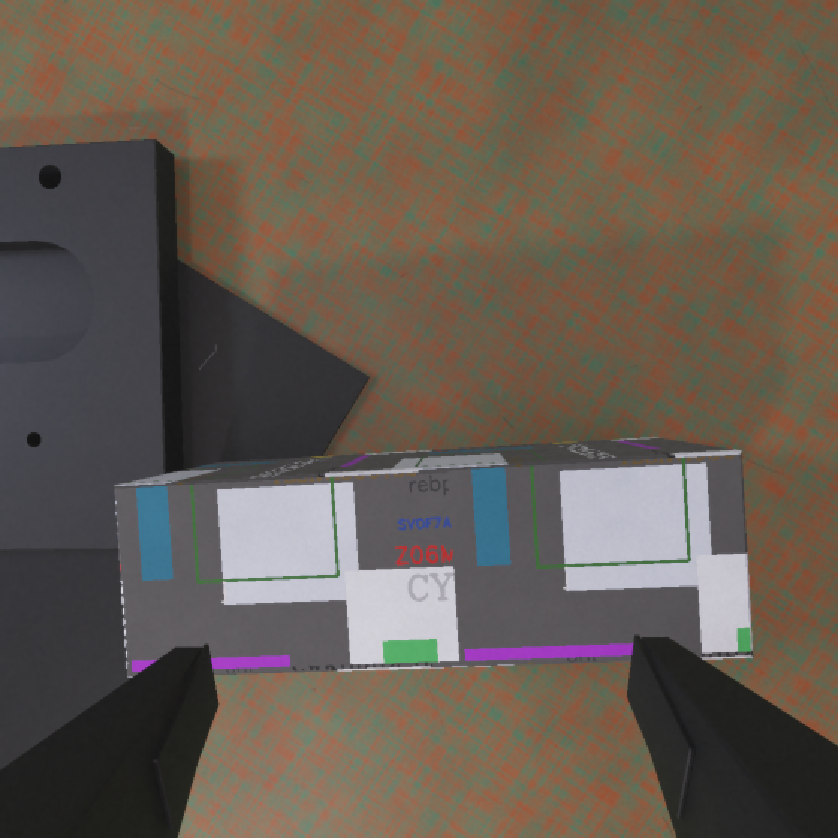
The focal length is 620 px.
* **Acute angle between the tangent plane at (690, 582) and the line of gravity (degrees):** 90 degrees
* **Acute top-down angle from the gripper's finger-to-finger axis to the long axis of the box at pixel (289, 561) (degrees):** 2 degrees
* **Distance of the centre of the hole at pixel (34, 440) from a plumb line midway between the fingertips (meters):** 0.154 m
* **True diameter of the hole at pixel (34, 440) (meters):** 0.006 m
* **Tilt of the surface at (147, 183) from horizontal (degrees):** 1 degree
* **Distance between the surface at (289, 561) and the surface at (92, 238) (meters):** 0.147 m
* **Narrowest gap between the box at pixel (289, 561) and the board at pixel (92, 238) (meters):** 0.014 m
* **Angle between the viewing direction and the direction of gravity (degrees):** 4 degrees
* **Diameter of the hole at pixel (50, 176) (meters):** 0.009 m
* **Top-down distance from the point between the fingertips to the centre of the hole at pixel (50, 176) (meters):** 0.192 m
